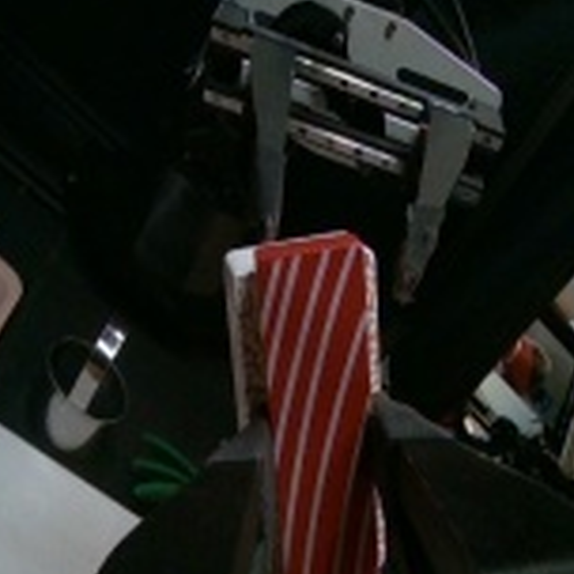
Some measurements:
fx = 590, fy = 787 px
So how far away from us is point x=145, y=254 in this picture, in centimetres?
55 centimetres.
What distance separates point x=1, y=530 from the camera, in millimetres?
312 millimetres.
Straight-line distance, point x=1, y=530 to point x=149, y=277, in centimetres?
26 centimetres.
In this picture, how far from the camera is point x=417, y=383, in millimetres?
829 millimetres.
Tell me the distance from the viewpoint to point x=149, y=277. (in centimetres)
55 centimetres.
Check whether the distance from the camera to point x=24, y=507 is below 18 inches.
Yes.
